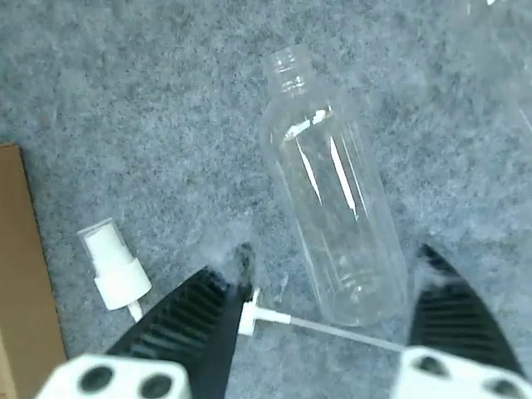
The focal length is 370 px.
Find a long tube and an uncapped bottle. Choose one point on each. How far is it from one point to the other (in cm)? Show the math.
Long tube: pixel (286, 320), depth: about 19.7 cm
Uncapped bottle: pixel (328, 199), depth: about 17.7 cm
Offset across the image: about 6.6 cm
Depth offset = 19.7 - 17.7 = 2.0 cm
Total distance = sqrt(offset across the image^2 + depth offset^2) = sqrt(6.6^2 + 2.0^2) = 6.9 cm
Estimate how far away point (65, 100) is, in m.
0.17
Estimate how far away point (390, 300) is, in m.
0.19
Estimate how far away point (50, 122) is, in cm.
17.6
